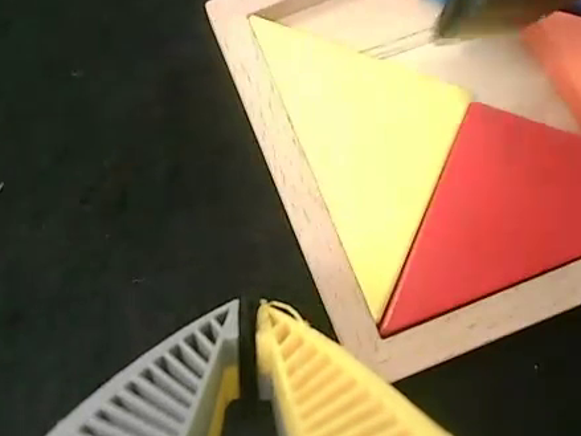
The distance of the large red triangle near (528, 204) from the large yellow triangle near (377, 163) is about 4 centimeters.
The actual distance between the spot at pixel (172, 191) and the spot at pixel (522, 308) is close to 10 centimeters.
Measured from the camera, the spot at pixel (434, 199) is 17 centimeters away.
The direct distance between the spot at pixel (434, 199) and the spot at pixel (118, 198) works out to 9 centimeters.
